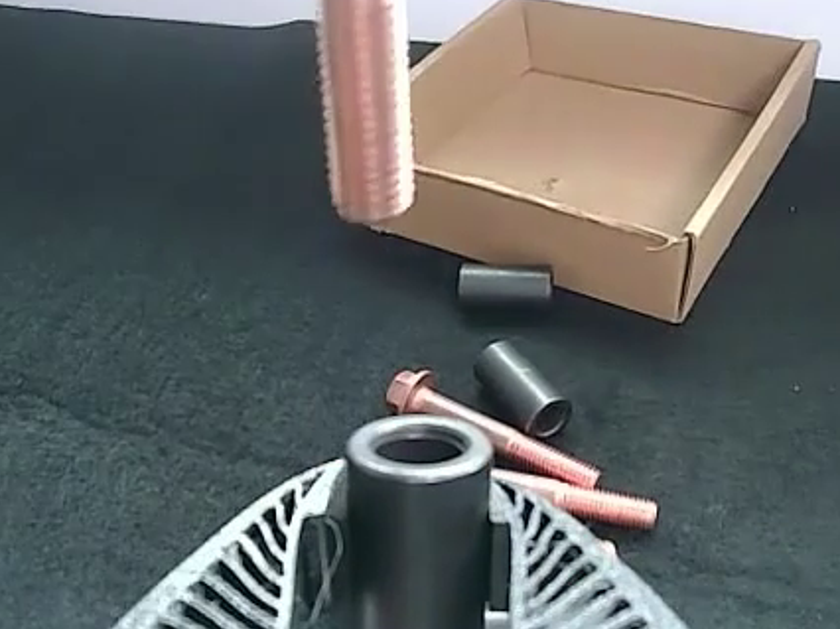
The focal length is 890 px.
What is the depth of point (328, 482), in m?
0.128
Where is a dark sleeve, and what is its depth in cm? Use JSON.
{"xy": [417, 564], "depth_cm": 12.0}
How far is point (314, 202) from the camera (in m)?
0.421
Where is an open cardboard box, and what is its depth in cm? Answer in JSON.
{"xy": [559, 241], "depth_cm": 33.9}
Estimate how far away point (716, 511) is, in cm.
28.7
